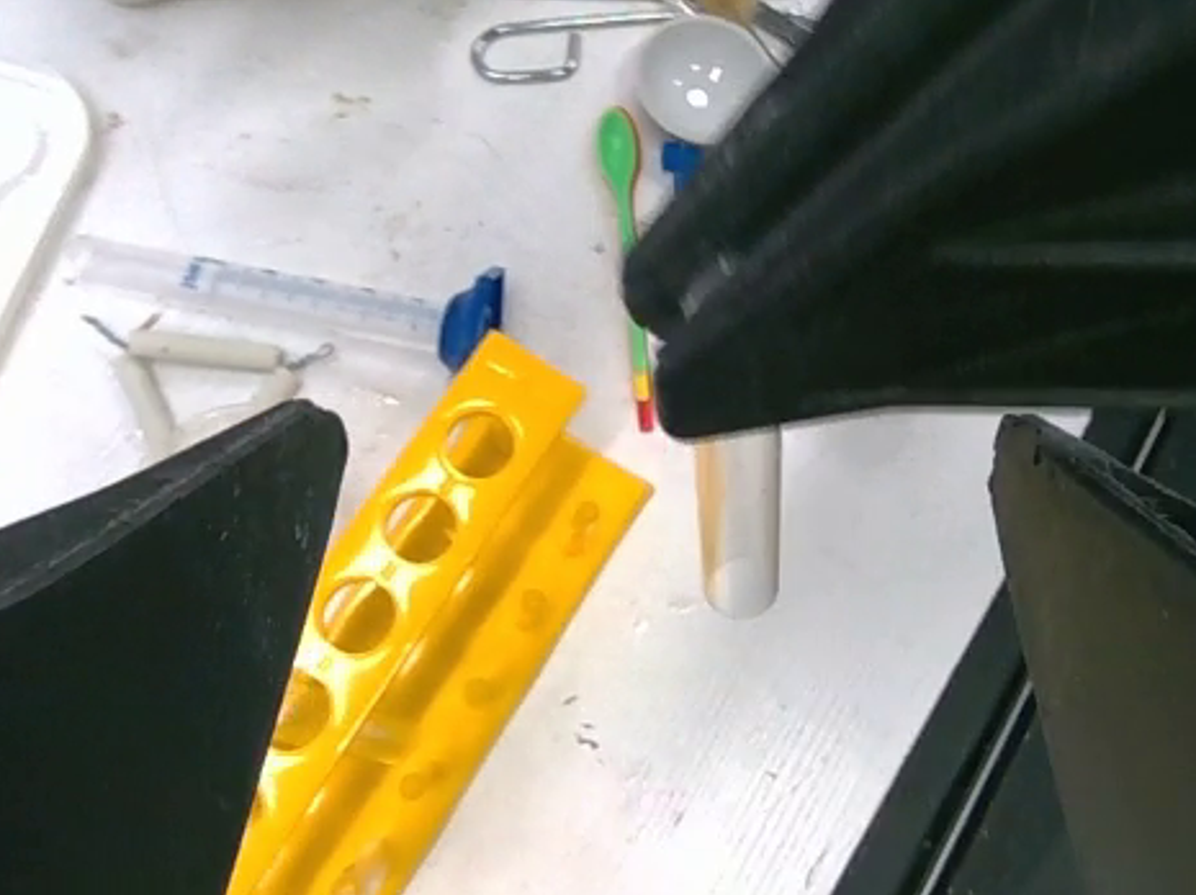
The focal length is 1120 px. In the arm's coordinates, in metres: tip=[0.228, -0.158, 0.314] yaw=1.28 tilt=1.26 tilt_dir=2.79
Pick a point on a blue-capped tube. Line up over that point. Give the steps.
Blue-capped tube: pixel (284, 302)
Spot straight below the gripper: (660, 433)
Offset right in the picture ~ -0.115 m
Offset up in the picture ~ 0.123 m
Picture right, in the arm's axes = (cos(yaw), sin(yaw)) = (cos(1.28), sin(1.28)) = (0.287, 0.958)
Picture up, in the arm's axes = (-sin(yaw), cos(yaw)) = (-0.958, 0.287)
Move = offset right * picture right + offset up * picture up = -0.115 * (0.287, 0.958) + 0.123 * (-0.958, 0.287) = (-0.151, -0.075) m
Goal = tip + move = (0.228, -0.158) + (-0.151, -0.075) = (0.077, -0.233) m
Length of the move = sqrt((-0.151)**2 + (-0.075)**2) = 0.169 m
Lined up before moving (within 0.02 m)? 0.169 >= 0.02, so no
